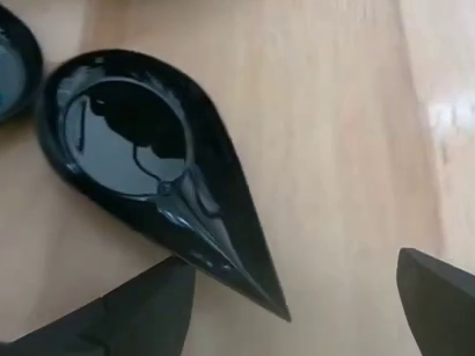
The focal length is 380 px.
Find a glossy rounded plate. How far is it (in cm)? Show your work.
Position in the image: (134, 140)
Endpoints: (145, 234), (220, 118)
Size in pixels = √((220 − 145)² + (234 − 118)²) = 138 px
Physical size ≈ 3.8 cm
Depth = focal length × physical size / size in pixels = 380 × 3.8 / 138 = 10.5 cm
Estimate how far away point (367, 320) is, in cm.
12.8
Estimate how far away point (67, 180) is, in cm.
9.3
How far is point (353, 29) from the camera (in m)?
0.169
